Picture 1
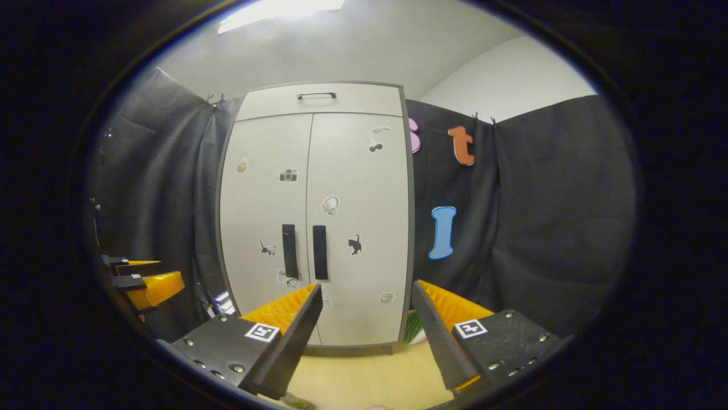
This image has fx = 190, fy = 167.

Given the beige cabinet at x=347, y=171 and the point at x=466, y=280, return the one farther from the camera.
the point at x=466, y=280
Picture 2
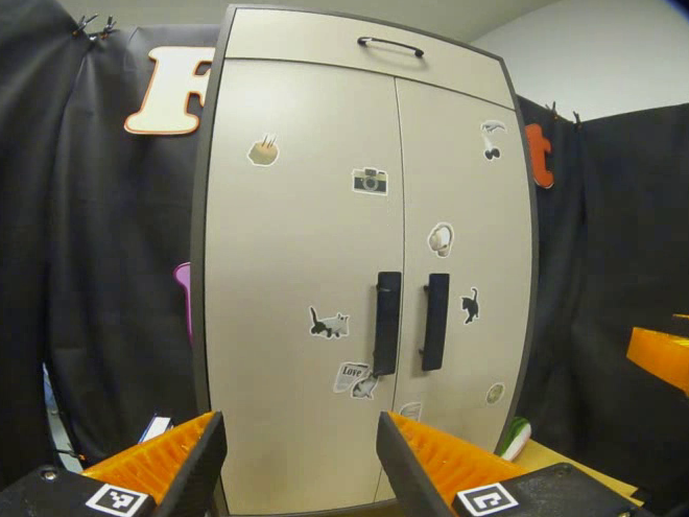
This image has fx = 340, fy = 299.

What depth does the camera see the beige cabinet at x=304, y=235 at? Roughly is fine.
41 centimeters
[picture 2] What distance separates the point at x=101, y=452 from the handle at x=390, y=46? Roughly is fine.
125 centimeters
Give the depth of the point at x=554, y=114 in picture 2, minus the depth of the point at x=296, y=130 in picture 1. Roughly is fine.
70 centimeters
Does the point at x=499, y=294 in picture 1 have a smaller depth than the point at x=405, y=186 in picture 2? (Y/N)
N
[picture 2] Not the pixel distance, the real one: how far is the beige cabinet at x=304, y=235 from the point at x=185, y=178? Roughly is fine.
47 centimeters
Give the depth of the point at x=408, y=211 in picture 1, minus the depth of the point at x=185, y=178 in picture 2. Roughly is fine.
-24 centimeters
